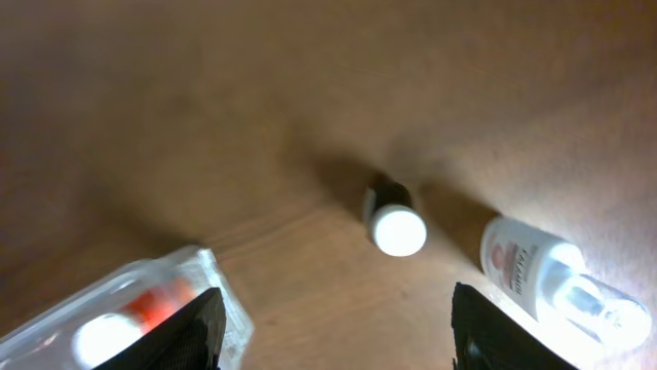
**If the picture were mirrored horizontally, on which side of the white bottle @ (x=532, y=263) would the white cap @ (x=397, y=227) show up, right or left? Return JSON.**
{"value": "right"}

**From the camera's view, which way should the white bottle @ (x=532, y=263) be slid if it is meant to get closer to the white cap @ (x=397, y=227) sideways: right or left? Return JSON.**
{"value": "left"}

